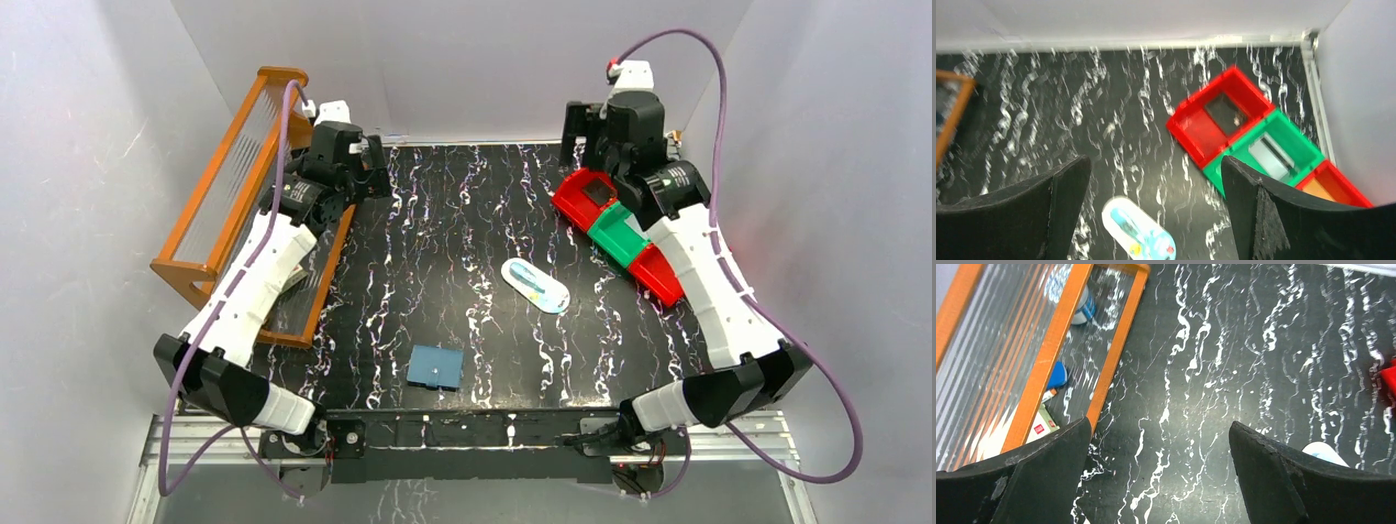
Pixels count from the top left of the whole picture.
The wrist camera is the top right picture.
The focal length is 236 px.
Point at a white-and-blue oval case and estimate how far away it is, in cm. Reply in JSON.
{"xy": [1136, 233], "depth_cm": 45.8}
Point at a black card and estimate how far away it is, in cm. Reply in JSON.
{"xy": [1227, 112], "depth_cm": 52.8}
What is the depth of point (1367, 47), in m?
0.439
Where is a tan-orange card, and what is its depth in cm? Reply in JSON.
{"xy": [1321, 190], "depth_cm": 46.5}
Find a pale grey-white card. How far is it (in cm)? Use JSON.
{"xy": [1273, 157], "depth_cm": 49.1}
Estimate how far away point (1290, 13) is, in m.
0.519
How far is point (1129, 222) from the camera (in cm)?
46.5
